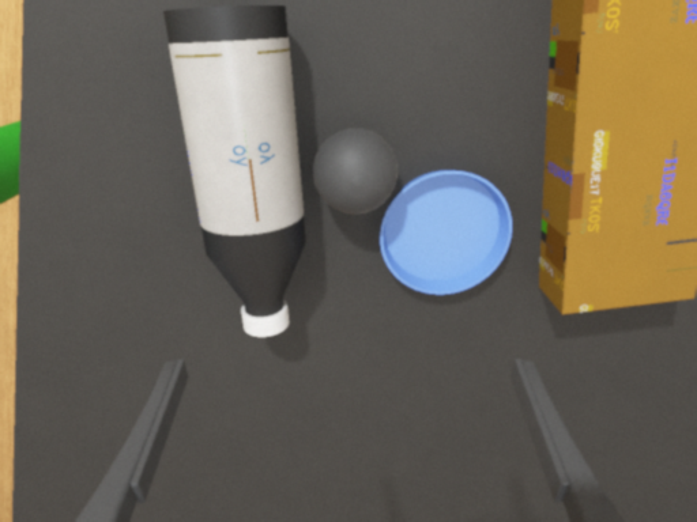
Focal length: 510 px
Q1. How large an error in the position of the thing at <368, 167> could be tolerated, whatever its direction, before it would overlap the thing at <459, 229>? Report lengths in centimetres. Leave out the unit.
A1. 0.9

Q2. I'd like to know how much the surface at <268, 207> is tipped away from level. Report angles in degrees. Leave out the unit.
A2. 27

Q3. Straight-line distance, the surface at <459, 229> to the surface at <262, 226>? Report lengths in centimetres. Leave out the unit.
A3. 14.1

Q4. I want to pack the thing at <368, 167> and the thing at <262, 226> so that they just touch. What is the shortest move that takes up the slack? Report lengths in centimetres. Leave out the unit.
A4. 0.8

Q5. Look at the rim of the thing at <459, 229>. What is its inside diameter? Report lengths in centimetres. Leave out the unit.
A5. 8.4

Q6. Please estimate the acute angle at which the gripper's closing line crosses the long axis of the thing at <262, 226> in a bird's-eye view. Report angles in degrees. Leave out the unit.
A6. 88

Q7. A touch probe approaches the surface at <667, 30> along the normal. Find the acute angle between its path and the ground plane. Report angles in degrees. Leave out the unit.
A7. 90

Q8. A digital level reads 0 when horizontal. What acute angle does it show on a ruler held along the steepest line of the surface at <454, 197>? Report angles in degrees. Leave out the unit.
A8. 0

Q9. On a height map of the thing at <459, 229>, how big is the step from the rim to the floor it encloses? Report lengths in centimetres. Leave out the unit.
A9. 1.2

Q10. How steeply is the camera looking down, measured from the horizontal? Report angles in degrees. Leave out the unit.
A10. 65

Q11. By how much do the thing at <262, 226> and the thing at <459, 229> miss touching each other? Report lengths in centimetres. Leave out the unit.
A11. 5.0

